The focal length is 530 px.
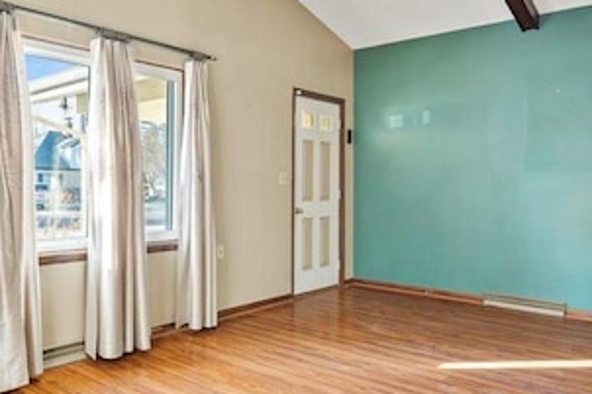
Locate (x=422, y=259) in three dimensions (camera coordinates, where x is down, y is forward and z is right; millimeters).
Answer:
(628, 5854, 1185)

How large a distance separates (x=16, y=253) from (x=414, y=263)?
421cm

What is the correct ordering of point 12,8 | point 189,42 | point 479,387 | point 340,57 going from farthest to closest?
point 340,57 → point 189,42 → point 479,387 → point 12,8

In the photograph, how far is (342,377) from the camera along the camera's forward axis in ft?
10.8

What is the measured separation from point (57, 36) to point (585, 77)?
4348mm

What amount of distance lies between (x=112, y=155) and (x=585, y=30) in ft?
13.7

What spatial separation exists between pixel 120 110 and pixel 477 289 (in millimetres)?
3874

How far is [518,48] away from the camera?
212 inches

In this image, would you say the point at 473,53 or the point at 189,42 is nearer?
the point at 189,42

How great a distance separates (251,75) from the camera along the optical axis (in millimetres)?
4672

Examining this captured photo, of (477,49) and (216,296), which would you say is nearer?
(216,296)

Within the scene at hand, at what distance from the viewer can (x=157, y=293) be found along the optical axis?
3.86 m

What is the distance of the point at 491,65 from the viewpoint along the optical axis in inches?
217

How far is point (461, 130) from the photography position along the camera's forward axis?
5.65 meters

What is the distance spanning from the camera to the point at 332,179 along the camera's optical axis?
586 centimetres

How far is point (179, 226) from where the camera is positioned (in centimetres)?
398

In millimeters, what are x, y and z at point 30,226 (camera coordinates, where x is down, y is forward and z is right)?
(169, 2721, -1488)

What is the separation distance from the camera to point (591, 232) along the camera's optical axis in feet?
16.9

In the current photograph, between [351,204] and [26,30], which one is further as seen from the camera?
[351,204]

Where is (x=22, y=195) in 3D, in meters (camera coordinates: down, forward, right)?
(-0.01, 2.69, -1.52)

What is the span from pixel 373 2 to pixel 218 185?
7.75 feet

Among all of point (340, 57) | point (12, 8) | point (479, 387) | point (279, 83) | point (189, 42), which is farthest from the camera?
point (340, 57)

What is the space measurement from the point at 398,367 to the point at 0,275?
2.45 metres
